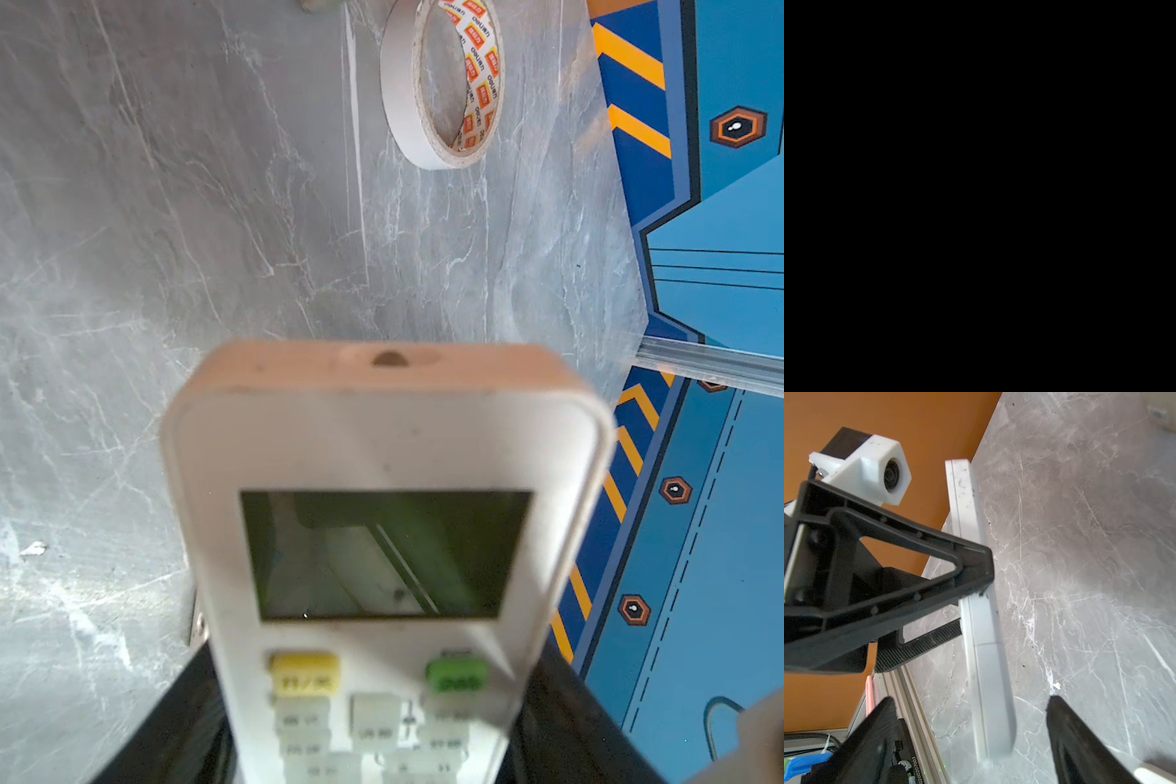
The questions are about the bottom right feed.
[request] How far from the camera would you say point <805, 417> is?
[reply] 0.353 metres.
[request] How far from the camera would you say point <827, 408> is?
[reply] 0.363 metres.
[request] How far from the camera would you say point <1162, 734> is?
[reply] 0.170 metres.
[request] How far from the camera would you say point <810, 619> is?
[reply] 0.074 metres.
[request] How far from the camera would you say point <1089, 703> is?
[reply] 0.209 metres.
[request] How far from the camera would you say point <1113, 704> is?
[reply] 0.195 metres.
